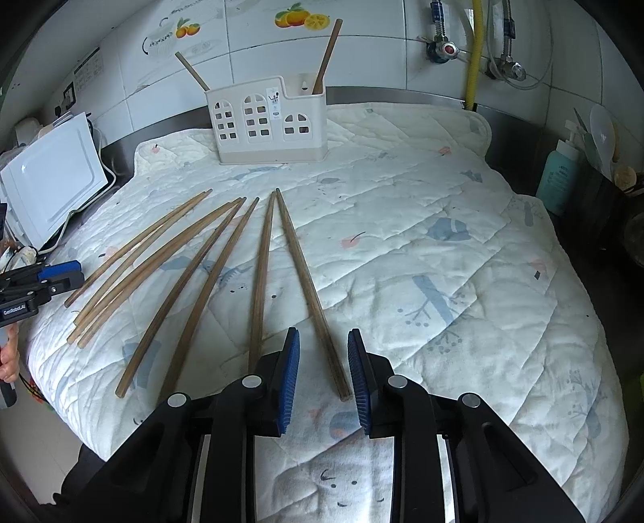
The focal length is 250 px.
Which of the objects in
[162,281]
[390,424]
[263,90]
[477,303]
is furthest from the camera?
[263,90]

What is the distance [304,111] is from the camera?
299 millimetres

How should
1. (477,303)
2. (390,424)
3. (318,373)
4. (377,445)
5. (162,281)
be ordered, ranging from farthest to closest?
(162,281), (477,303), (318,373), (377,445), (390,424)

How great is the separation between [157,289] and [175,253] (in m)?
0.047

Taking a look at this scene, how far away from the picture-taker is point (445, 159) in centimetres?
35.6

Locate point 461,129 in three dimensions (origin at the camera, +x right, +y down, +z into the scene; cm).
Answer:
(25.3, -26.0, 33.9)

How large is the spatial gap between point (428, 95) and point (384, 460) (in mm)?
500

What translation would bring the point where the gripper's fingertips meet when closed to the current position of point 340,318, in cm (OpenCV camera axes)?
(1.1, -0.9, 2.3)

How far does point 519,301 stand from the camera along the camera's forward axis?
0.144 meters

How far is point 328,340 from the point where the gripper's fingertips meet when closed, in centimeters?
1.2

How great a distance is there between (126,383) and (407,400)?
16.9cm

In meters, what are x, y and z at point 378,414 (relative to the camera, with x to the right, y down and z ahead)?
(0.018, 0.044, 0.067)

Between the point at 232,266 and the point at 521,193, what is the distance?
1.400ft

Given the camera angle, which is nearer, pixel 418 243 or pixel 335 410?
pixel 335 410

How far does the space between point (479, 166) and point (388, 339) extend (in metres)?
0.386

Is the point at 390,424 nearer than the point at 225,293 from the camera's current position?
Yes

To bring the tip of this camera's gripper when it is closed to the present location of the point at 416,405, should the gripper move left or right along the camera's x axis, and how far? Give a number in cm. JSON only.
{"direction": "right", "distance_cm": 2.8}

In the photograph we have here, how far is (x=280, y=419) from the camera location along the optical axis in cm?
6.6

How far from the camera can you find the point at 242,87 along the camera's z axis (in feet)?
0.910

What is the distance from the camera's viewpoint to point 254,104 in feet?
0.976

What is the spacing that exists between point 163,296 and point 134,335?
0.042 meters

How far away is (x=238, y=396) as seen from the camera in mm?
69

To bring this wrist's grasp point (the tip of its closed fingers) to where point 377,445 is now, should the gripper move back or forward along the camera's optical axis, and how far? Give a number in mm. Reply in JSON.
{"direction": "back", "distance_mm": 33}

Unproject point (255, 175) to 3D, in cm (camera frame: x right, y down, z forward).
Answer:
(-9.5, -14.3, 33.1)

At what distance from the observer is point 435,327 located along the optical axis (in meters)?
0.141

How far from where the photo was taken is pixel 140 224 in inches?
10.55
